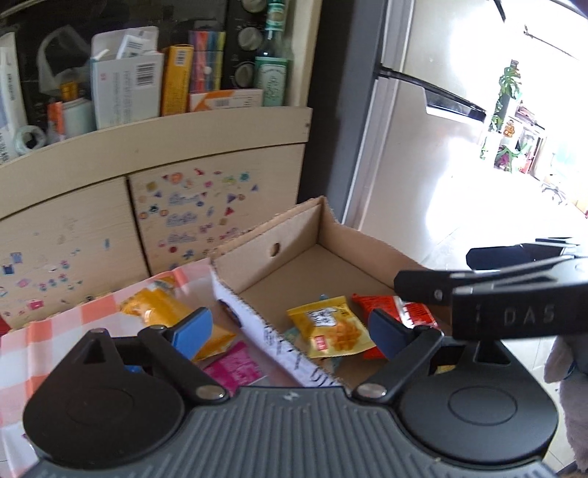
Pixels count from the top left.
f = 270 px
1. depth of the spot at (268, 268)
approx. 13.7 in
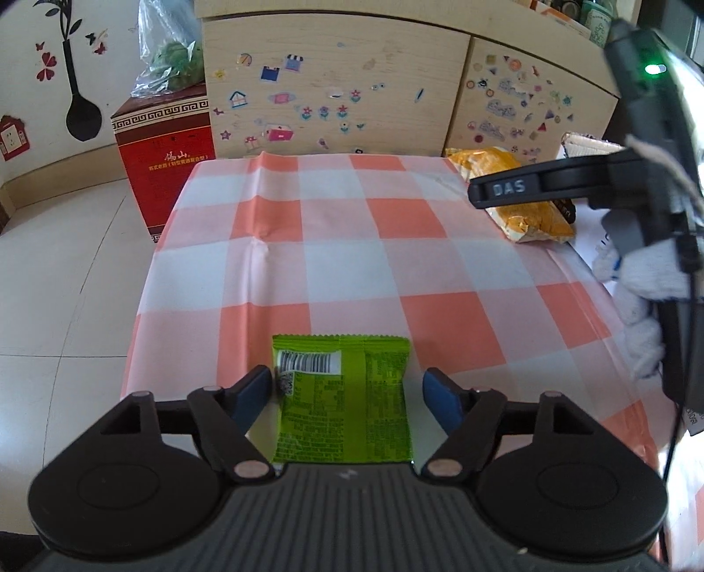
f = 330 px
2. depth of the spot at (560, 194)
approx. 4.8 in
